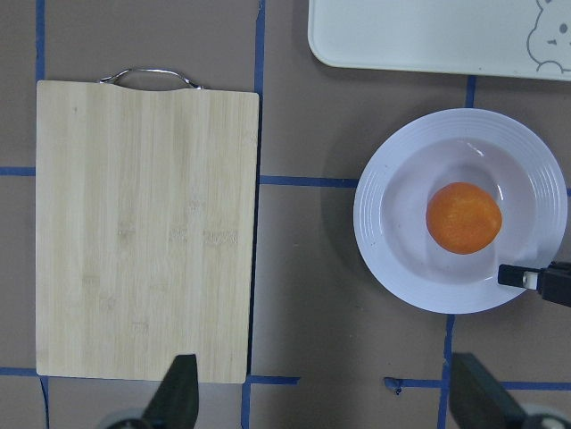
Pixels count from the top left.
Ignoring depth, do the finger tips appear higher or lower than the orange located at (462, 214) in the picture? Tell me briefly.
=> In the picture, the finger tips appear lower than the orange located at (462, 214).
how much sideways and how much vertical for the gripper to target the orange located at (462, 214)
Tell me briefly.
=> 6.5 inches to the right and 1.2 inches up, then it's aligned.
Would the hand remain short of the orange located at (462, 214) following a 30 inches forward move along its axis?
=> no
